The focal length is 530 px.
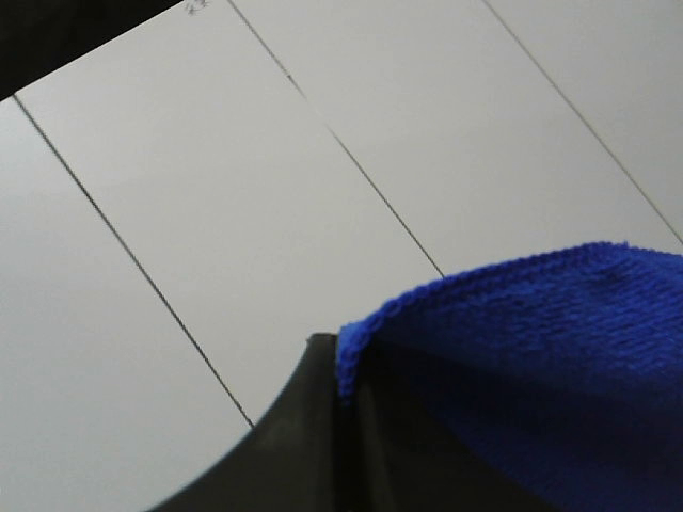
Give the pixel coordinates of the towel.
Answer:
(534, 364)

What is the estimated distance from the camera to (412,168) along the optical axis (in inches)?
38.07

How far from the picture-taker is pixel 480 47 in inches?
39.66

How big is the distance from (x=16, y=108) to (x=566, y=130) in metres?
0.966

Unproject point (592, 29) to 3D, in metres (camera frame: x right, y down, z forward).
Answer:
(0.487, -0.392, 1.023)

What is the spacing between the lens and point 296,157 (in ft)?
3.070

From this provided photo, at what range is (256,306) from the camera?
89.5 centimetres

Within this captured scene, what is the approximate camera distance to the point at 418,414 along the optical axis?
83mm

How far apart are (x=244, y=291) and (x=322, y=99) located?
372mm

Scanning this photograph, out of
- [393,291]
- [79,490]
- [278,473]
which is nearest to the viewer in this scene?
[278,473]

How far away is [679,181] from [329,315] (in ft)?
2.322

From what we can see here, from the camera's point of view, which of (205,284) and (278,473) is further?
(205,284)

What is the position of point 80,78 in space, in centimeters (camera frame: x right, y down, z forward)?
(-43.3, -25.9, 89.0)

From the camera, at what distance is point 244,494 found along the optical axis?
61mm

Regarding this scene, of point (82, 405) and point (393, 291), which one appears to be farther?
point (393, 291)

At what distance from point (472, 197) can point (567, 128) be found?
0.231 m

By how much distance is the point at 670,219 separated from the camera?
0.992m

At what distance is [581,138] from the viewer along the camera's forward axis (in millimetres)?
1003
